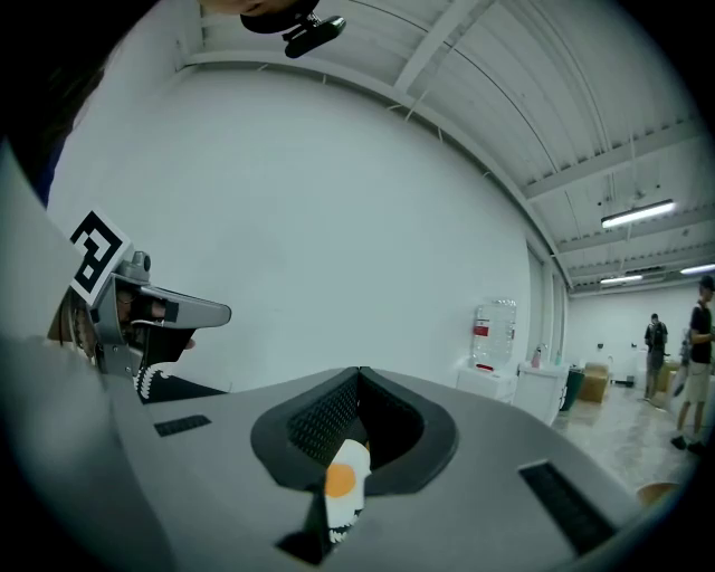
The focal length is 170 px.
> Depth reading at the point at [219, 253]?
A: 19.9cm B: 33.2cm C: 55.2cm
C
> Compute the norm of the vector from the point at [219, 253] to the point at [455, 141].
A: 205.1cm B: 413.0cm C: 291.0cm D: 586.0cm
A
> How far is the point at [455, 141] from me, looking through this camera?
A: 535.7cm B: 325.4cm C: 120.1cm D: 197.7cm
C
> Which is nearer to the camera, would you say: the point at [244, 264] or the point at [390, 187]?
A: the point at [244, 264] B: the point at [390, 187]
A
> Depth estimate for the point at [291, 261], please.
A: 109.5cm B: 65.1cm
B
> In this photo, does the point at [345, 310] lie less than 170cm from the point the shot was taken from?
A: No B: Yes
B
